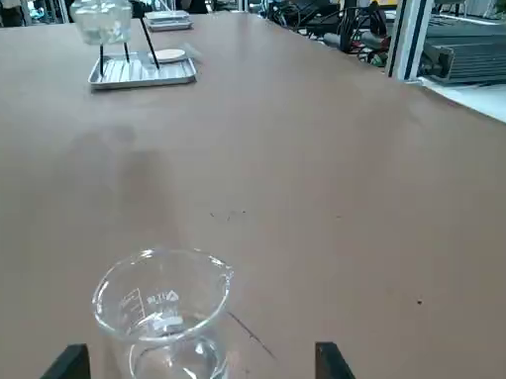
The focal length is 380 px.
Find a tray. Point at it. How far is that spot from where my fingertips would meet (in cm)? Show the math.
Where the fingertips would meet: pixel (206, 344), depth ≈ 15.6 cm
Tray: pixel (139, 72), depth ≈ 75.4 cm
Ahead = object depth − fingertip depth = 75.4 − 15.6 = 59.8 cm
Right of the fingertips ≈ -16.5 cm
Down from the fingertips ≈ -32.6 cm
Distance = √(ahead² + right² + down²) = √(59.8² + (-16.5)² + (-32.6)²) = 70.1 cm
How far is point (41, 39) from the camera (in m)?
1.206
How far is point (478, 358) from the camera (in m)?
0.213
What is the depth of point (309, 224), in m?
0.326
